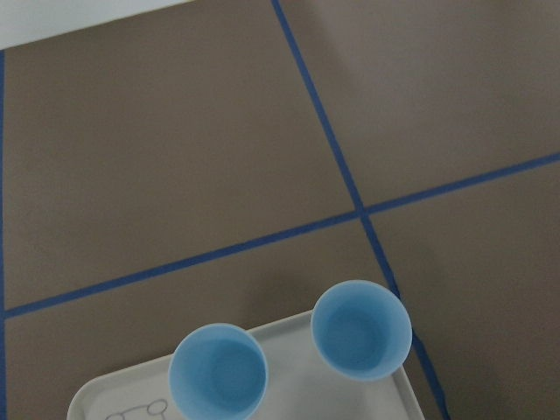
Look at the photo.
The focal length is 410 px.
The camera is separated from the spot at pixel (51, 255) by 445 mm.
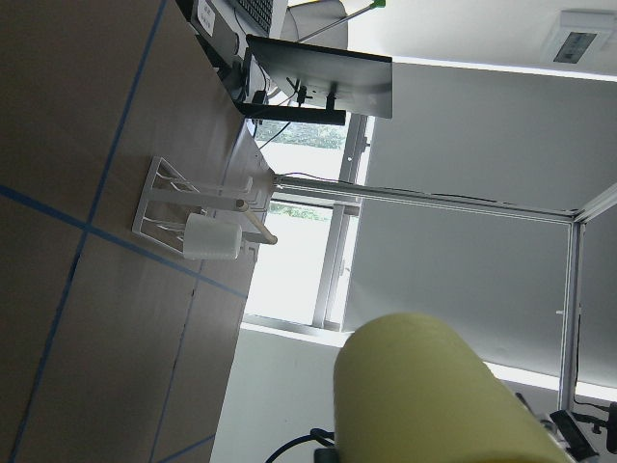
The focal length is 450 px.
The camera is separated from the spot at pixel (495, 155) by 2644 mm.
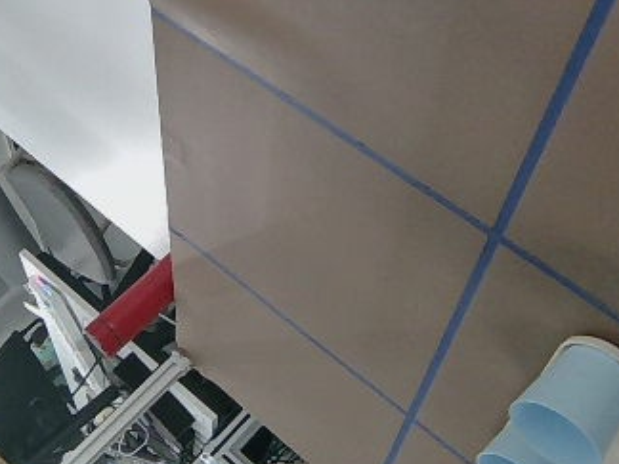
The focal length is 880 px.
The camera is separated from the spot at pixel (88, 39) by 1217 mm.
